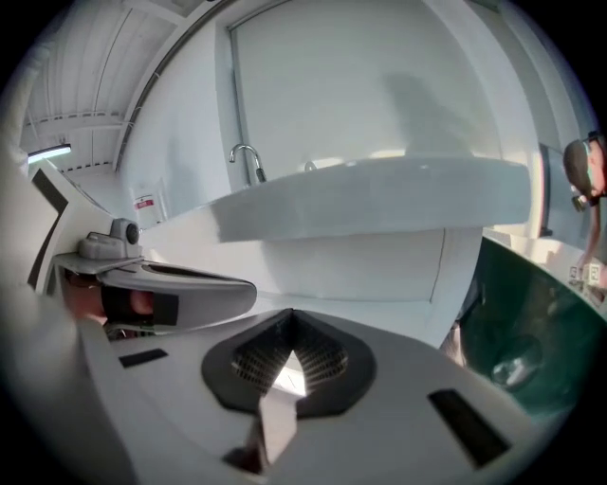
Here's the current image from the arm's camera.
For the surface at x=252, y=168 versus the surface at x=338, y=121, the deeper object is the surface at x=252, y=168.
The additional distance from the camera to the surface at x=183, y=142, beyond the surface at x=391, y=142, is 125 mm.
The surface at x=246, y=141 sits 735 mm from the camera.
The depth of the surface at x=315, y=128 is 605 mm.
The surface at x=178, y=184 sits 667 mm from the camera.
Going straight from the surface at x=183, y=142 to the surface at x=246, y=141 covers 423 mm.
